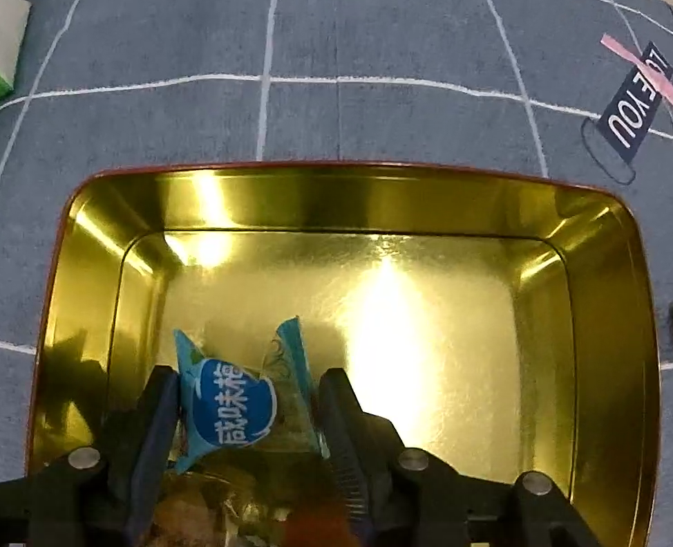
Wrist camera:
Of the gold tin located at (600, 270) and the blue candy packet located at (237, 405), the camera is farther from the gold tin.
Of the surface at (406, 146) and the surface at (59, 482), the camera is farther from the surface at (406, 146).
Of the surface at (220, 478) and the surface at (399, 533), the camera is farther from the surface at (220, 478).
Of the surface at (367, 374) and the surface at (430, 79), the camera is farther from the surface at (430, 79).
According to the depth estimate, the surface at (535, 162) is 16.9 cm from the camera.
